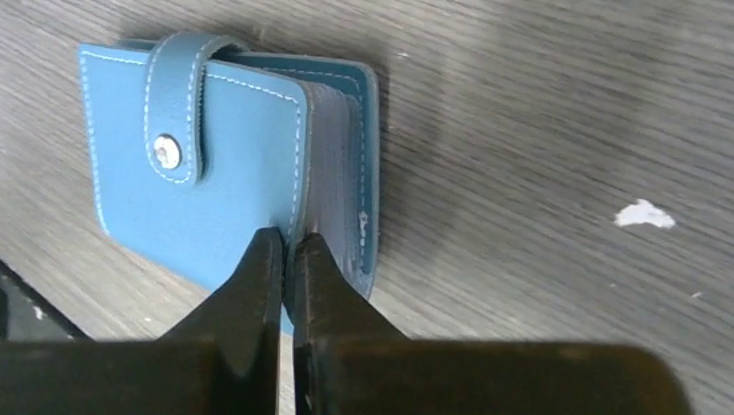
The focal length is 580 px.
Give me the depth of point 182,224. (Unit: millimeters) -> 164 mm.
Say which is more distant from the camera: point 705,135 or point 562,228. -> Point 562,228 is further away.
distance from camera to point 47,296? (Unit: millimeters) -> Maybe 298 mm.
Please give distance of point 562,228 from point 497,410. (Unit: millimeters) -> It's about 111 mm.
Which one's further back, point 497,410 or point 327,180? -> The farther one is point 327,180.
